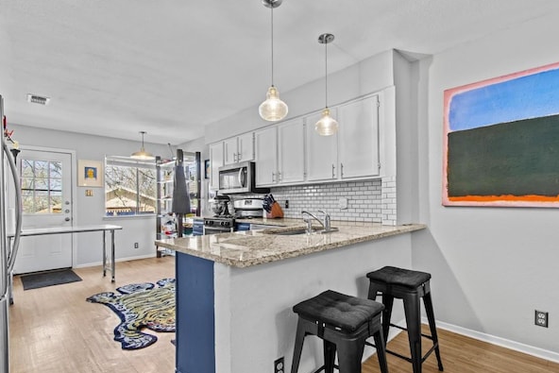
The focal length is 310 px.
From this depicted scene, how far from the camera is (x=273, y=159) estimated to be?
13.7 feet

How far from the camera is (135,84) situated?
356cm

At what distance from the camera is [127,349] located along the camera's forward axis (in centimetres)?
252

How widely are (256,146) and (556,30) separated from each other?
10.7 feet

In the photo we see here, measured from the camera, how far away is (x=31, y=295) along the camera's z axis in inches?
159

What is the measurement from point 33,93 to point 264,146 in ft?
9.48

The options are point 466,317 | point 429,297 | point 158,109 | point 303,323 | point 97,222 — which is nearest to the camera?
point 303,323

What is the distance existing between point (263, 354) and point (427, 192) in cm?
220

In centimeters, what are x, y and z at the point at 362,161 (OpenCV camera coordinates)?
(83, -25, 310)

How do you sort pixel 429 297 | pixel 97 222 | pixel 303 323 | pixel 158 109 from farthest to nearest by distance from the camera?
pixel 97 222
pixel 158 109
pixel 429 297
pixel 303 323

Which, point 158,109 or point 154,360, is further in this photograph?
point 158,109

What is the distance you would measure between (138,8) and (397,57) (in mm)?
2232

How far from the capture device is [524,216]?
7.95ft

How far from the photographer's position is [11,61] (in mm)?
2922

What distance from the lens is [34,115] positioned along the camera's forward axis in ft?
15.3

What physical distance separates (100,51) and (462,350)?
3.98 meters

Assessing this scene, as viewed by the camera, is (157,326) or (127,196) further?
(127,196)

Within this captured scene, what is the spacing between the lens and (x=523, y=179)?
7.90 feet

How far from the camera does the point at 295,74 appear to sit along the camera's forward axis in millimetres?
3421

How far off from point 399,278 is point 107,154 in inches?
236

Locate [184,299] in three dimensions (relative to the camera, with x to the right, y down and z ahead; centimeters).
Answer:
(-60, 72, 197)

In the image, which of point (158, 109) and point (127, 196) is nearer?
point (158, 109)

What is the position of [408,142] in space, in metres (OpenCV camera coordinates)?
(1.26, -0.43, 3.02)
